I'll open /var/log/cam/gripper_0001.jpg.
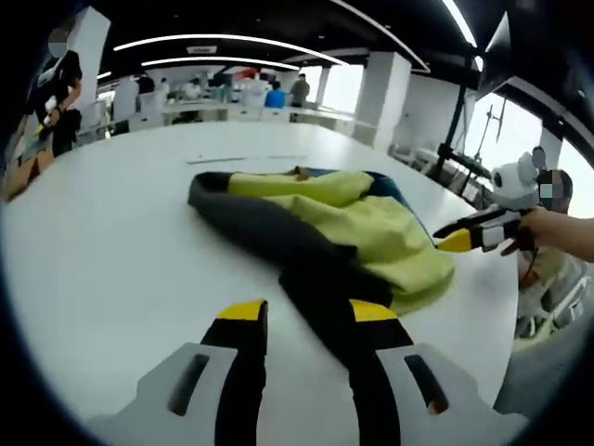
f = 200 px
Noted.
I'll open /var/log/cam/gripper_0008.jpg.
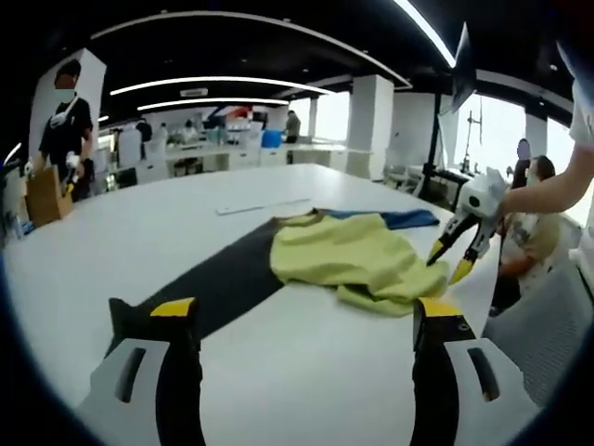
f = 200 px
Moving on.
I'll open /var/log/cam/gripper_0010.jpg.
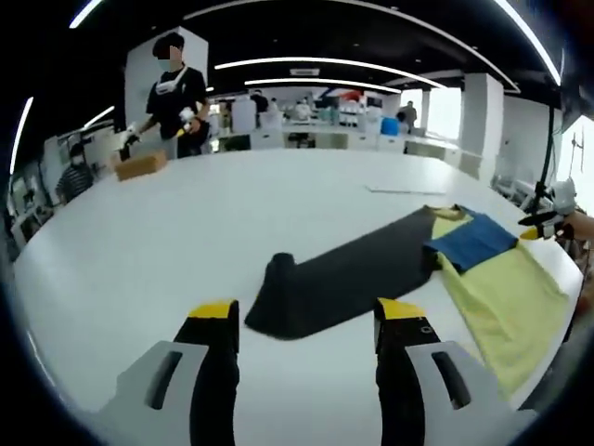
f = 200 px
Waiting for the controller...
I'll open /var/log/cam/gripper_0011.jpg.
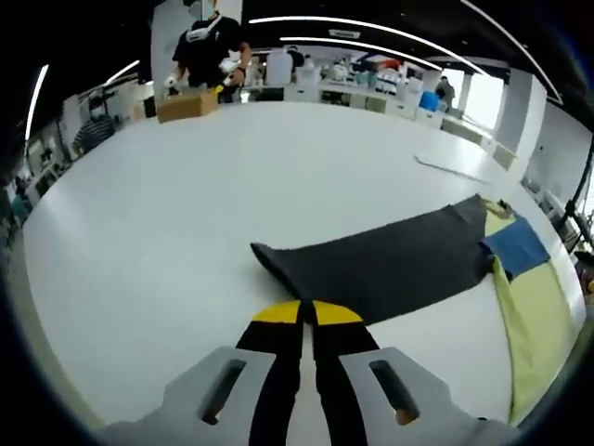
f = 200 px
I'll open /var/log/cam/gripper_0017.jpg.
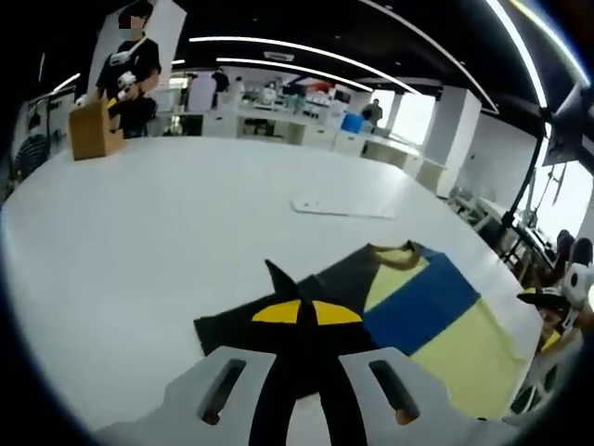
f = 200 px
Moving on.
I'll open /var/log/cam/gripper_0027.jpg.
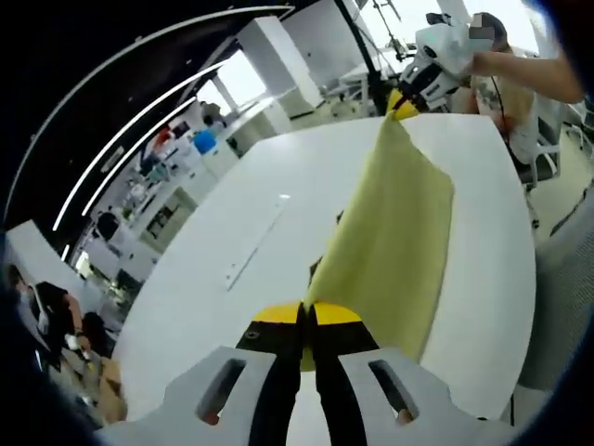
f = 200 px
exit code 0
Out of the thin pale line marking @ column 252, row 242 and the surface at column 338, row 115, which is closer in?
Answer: The thin pale line marking @ column 252, row 242.
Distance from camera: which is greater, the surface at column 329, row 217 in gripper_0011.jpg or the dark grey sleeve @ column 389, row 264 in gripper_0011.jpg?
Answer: The surface at column 329, row 217 in gripper_0011.jpg.
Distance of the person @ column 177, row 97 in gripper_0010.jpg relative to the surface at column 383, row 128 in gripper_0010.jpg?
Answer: 2.43 metres.
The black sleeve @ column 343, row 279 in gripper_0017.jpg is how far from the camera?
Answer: 0.28 metres.
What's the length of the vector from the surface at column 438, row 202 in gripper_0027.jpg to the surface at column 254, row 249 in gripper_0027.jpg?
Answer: 0.40 metres.
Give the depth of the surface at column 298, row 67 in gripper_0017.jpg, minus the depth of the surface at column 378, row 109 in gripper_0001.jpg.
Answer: 1.50 metres.
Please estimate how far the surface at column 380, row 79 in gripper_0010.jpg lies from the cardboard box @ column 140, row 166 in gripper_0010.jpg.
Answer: 7.32 metres.
